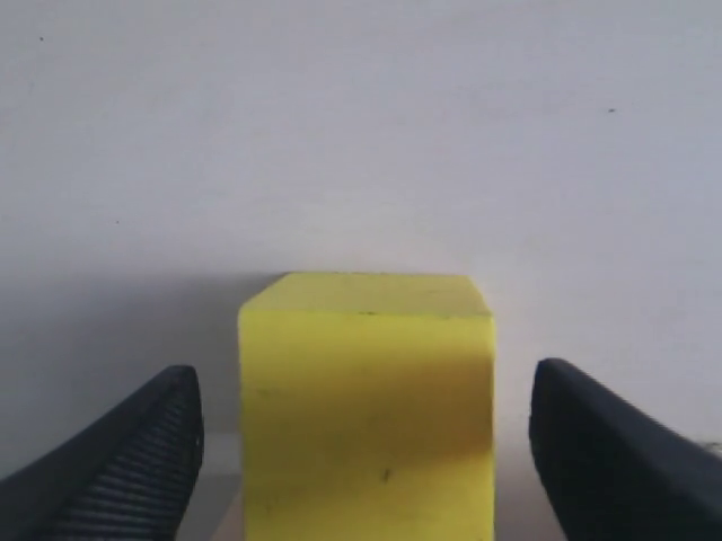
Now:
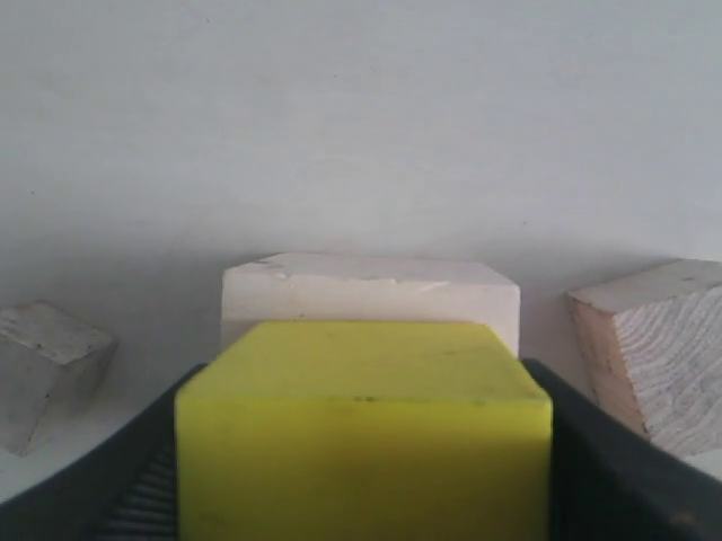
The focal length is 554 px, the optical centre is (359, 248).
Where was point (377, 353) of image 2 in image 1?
moved
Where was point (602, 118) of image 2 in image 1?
[594, 289]
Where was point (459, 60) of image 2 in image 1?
[414, 238]
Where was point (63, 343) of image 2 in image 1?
out of view
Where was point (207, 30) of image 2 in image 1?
[117, 235]
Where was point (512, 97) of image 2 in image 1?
[483, 274]
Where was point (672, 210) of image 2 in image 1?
[692, 387]
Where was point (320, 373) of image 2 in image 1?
moved
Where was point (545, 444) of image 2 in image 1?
on the gripper
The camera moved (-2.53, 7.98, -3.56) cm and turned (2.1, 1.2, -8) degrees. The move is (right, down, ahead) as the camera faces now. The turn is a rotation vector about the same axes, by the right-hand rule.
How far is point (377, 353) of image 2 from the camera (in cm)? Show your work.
In image 1: it moved, so can't triangulate
Depth by eye ≈ 11.1 cm
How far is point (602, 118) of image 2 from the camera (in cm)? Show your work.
In image 1: (594, 289)
Lens distortion: small
With the camera's turn undone = (594, 289) rotated by (-2.1, -1.2, 8) degrees = (572, 340)
Disparity in y = 340 - 118 = 222 px
Pixels from centre = 340 - 248 = 92 px
Depth = (focal length × move down - pixels from centre × move ahead) / disparity = (554 × 7.98 - 92 × (-3.56)) / 222 = (4420.92 - (-327.52)) / 222 = 4748.44 / 222 = 21.4 cm
